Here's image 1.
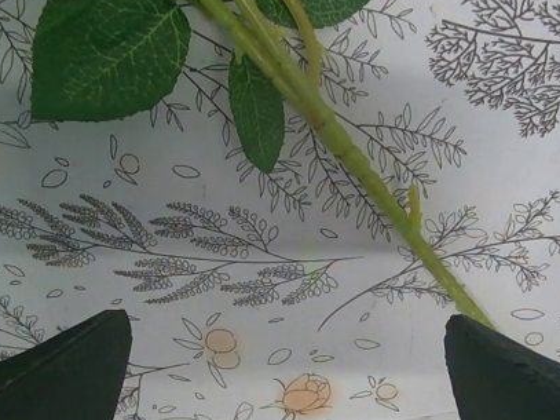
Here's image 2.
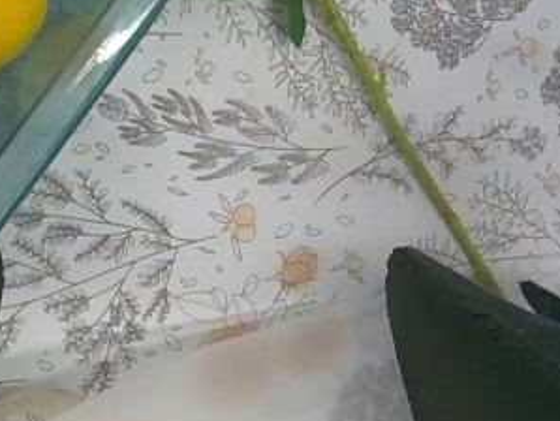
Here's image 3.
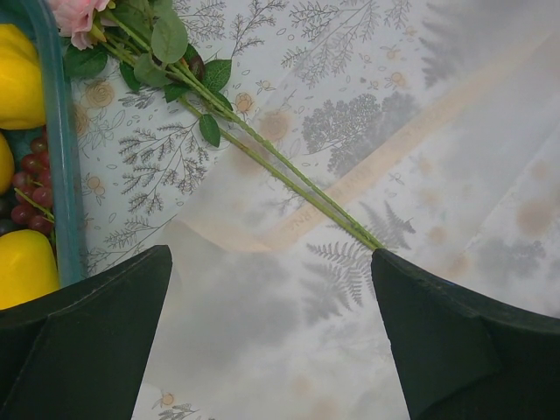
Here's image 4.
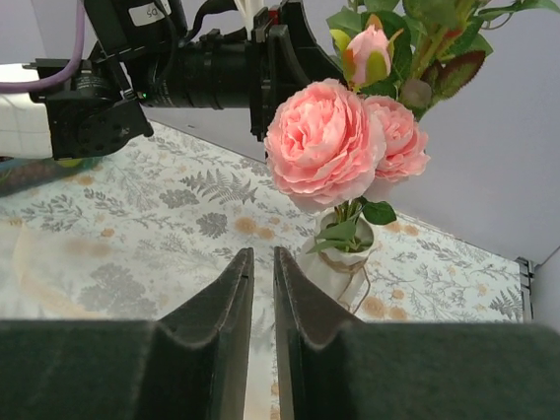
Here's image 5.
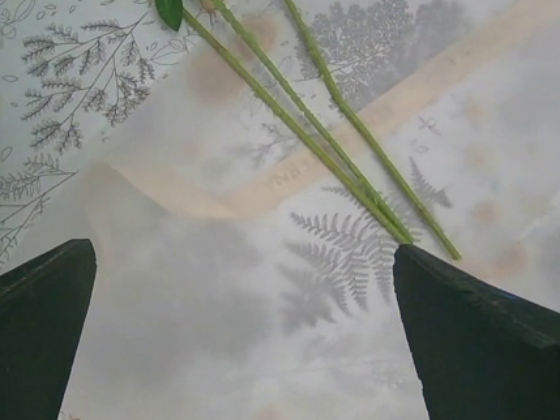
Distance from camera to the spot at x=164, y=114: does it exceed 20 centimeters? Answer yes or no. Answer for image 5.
yes
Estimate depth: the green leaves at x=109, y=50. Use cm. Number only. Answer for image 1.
12.8
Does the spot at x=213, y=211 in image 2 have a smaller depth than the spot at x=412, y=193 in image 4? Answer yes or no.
yes
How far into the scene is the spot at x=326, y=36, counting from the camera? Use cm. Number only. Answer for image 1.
14.8
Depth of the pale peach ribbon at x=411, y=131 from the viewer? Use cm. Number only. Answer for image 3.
36.6
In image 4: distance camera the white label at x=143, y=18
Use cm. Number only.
27.9
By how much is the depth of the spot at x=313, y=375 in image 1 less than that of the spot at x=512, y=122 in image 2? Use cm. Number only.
18.6
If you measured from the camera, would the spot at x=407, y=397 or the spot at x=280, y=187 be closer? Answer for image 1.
spot at x=280, y=187
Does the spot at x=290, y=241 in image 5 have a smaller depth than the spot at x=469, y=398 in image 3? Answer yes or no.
no
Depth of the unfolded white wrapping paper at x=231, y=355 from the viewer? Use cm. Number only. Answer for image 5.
37.0
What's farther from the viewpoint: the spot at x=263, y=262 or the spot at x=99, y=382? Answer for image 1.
spot at x=263, y=262
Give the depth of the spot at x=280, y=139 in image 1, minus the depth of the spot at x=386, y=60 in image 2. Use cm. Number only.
-18.2
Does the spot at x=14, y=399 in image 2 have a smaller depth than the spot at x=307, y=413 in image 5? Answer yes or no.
yes
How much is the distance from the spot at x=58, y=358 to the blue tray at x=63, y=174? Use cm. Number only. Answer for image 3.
22.7
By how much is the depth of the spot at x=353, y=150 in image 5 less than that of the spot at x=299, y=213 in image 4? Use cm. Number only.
38.9
